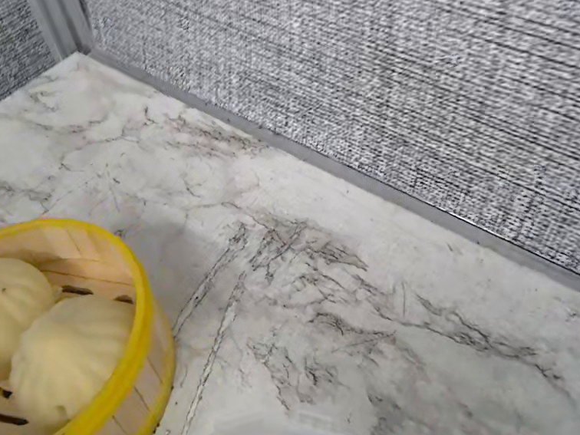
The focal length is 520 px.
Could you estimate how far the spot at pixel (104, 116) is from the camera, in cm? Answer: Approximately 54.5cm.
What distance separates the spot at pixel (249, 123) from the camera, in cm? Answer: I'd say 51.8cm.
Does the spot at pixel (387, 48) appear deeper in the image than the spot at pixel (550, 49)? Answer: yes
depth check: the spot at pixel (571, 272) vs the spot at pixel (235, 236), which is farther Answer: The spot at pixel (235, 236) is the farther one.
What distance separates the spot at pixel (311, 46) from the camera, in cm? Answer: I'd say 42.9cm.
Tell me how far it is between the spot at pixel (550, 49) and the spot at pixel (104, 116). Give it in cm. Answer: About 42.1cm, straight-line.
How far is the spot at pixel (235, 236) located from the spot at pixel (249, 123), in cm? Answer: Roughly 13.5cm in a straight line.
